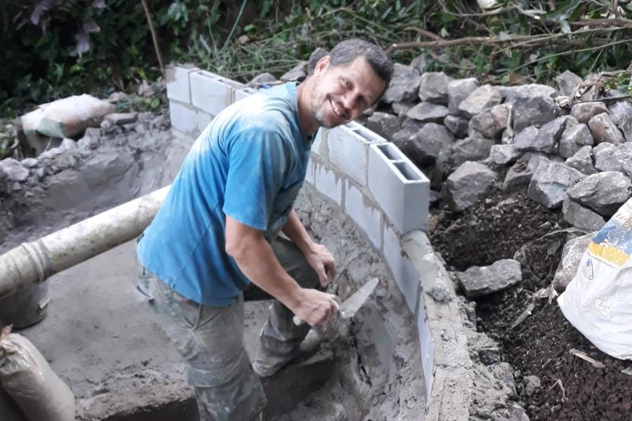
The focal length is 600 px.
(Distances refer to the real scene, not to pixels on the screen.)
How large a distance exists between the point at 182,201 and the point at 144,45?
480 cm

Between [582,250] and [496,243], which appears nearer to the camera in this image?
[582,250]

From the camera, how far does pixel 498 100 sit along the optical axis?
142 inches

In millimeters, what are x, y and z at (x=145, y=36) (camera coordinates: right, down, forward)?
(-1797, -1834, 6336)

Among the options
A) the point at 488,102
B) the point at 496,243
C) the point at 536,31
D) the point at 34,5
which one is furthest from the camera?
the point at 34,5

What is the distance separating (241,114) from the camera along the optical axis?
197cm

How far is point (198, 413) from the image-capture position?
3.08 metres

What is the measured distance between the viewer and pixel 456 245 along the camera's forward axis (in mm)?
3033

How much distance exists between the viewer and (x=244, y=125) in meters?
1.92

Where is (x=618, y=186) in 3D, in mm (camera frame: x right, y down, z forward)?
(1278, -99, 2549)

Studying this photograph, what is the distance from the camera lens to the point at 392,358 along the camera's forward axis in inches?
103

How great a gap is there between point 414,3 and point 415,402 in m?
3.62

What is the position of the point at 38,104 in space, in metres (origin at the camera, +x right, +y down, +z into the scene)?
(-2.89, -1.11, 6.27)

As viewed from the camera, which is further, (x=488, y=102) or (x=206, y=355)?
(x=488, y=102)

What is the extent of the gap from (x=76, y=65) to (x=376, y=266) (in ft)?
15.1

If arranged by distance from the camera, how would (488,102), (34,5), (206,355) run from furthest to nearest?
(34,5)
(488,102)
(206,355)

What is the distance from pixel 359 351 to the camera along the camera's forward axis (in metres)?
2.91

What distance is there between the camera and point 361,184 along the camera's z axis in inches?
126

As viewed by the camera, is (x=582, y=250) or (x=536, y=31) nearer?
(x=582, y=250)

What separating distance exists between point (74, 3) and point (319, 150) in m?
3.80

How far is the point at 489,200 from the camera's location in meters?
3.13

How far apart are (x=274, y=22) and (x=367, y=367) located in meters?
4.02

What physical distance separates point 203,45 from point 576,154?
3.95 meters
